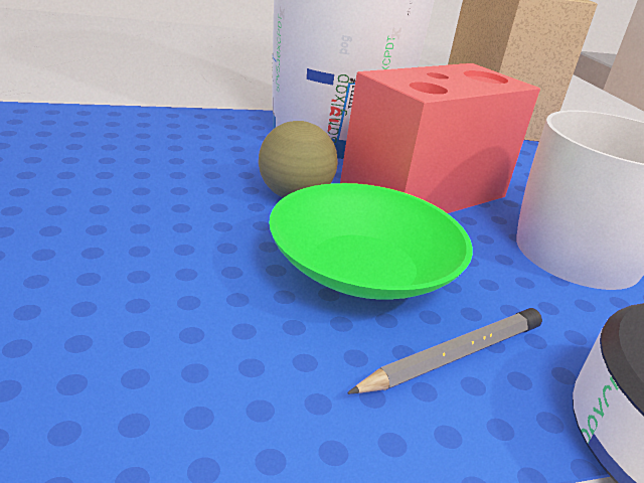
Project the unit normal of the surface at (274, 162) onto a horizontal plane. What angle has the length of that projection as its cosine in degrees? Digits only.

13

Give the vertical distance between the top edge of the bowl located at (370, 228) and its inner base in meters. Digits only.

0.018

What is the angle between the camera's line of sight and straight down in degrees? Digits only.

59

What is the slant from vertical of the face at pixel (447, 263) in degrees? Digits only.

46

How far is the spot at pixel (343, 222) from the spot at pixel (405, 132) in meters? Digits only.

0.054

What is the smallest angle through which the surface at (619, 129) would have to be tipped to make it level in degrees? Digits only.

90

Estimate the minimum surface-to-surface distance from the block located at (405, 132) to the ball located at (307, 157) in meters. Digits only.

0.010

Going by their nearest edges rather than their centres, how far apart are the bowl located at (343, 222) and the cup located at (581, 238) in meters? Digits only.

0.044

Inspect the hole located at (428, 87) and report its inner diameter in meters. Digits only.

0.020

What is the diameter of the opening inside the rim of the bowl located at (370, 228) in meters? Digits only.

0.083

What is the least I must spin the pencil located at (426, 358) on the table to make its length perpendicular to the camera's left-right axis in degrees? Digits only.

53

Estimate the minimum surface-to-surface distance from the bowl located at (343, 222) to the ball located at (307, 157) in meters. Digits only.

0.012

